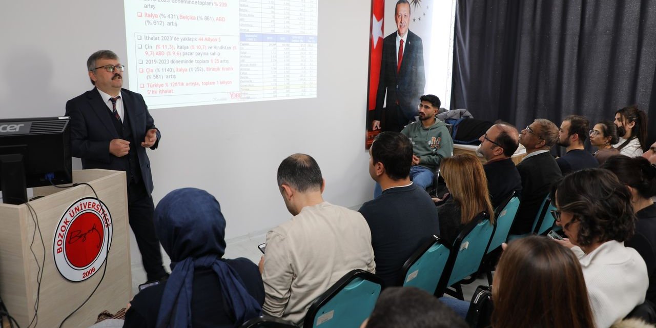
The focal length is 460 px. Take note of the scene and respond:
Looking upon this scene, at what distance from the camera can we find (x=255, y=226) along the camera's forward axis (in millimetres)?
4117

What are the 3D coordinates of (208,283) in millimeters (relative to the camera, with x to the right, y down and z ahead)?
(-348, 348, 1340)

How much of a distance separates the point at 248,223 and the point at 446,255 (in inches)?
89.8

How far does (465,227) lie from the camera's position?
2.24 metres

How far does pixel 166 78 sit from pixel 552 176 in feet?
9.05

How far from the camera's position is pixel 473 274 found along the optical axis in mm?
2711

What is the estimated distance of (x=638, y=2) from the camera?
434 cm

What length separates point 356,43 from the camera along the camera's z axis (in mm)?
4578

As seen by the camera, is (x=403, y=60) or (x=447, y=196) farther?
(x=403, y=60)

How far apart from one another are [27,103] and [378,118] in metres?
3.24

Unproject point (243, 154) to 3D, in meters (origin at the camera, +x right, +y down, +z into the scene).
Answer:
(-0.71, -0.08, 3.86)

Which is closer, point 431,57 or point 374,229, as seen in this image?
point 374,229

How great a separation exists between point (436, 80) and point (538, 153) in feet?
8.55

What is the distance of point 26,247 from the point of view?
173 centimetres

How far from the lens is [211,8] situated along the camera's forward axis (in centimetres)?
343

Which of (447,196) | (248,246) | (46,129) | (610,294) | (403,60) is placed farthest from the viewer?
(403,60)

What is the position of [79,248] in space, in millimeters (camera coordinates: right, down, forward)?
(-1073, 364, 1981)

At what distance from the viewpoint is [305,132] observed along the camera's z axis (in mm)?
4305

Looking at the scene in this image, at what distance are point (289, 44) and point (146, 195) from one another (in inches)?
71.7

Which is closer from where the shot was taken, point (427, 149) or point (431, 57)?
point (427, 149)

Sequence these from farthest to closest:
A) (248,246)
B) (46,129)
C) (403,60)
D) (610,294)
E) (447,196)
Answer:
1. (403,60)
2. (248,246)
3. (447,196)
4. (46,129)
5. (610,294)

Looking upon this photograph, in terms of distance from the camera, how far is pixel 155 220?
4.74ft

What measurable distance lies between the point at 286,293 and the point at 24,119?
135 centimetres
